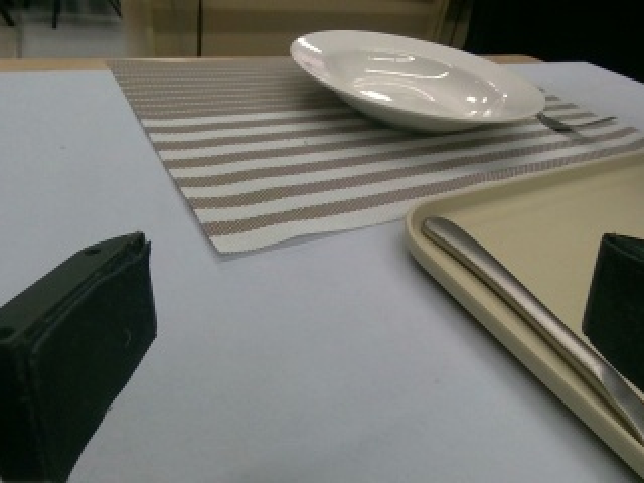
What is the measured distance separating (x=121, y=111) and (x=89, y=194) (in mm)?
104

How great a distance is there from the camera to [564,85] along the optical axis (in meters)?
0.539

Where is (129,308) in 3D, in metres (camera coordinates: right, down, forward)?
(-0.035, 0.012, 0.079)

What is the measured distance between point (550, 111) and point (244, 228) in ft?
1.239

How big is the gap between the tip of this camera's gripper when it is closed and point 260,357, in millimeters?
72

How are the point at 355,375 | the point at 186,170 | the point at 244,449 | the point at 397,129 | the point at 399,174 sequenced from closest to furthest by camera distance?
1. the point at 244,449
2. the point at 355,375
3. the point at 186,170
4. the point at 399,174
5. the point at 397,129

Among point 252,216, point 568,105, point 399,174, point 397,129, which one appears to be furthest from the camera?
point 568,105

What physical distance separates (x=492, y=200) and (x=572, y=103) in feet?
0.994

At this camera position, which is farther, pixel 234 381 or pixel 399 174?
pixel 399 174

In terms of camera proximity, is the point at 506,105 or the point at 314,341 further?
the point at 506,105

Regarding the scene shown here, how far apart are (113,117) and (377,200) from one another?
186mm

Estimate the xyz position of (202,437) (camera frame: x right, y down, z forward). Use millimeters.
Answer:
(-37, 61, 135)

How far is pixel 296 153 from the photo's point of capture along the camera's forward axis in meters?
0.289

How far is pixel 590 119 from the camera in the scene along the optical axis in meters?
0.445

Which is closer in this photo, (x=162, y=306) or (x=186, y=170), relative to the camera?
(x=162, y=306)

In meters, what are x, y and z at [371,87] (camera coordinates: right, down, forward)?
(0.045, -0.139, 0.395)

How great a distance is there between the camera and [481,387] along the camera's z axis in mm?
163

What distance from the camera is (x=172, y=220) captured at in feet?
0.710

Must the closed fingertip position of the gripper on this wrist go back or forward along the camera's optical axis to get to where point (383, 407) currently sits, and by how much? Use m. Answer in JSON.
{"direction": "forward", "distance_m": 0.040}

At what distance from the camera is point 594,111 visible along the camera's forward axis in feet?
1.542

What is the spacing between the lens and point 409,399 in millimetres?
155

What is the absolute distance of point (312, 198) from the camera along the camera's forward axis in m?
0.249

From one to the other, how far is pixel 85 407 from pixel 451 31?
211.7 cm

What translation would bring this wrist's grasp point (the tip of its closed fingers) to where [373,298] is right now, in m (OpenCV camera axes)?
(0.013, 0.023, 0.081)

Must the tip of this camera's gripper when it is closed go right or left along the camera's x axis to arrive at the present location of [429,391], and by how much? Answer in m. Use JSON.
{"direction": "right", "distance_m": 0.030}

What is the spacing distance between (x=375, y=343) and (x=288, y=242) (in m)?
0.069

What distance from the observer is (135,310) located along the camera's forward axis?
0.081 metres
